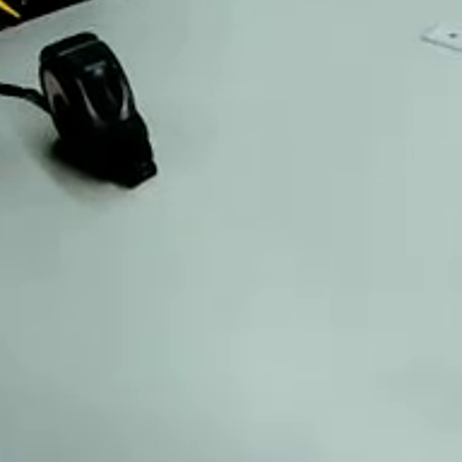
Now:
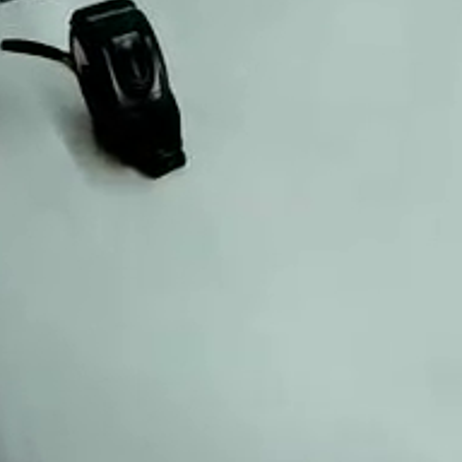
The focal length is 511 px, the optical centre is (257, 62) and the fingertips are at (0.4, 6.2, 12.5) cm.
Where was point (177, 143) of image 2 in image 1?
[149, 156]
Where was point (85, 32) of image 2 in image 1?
[57, 65]
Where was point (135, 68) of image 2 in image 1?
[108, 93]
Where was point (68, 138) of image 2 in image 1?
[43, 161]
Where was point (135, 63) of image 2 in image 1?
[108, 88]
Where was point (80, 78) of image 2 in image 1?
[50, 108]
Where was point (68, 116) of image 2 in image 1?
[40, 142]
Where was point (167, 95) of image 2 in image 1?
[134, 115]
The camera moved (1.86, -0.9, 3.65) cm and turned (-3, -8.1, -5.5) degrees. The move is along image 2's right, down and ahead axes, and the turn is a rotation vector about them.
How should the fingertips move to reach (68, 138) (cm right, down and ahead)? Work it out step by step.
In image 1: (43, 161)
Lens distortion: too large to triangulate
Depth by eye: about 31.9 cm
Right of the camera: about -12.5 cm
Down from the camera: about 5.0 cm
Offset = (right, down, depth) - fingertips = (-12.5, 5.0, 31.9) - (0.4, 6.2, 12.5) = (-12.9, -1.2, 19.4) cm
Between the fingers? no
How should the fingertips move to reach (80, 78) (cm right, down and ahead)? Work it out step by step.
In image 1: (50, 108)
Lens distortion: too large to triangulate
Depth by eye: about 31.9 cm
Right of the camera: about -11.6 cm
Down from the camera: about 1.0 cm
Offset = (right, down, depth) - fingertips = (-11.6, 1.0, 31.9) - (0.4, 6.2, 12.5) = (-12.0, -5.2, 19.4) cm
Between the fingers? no
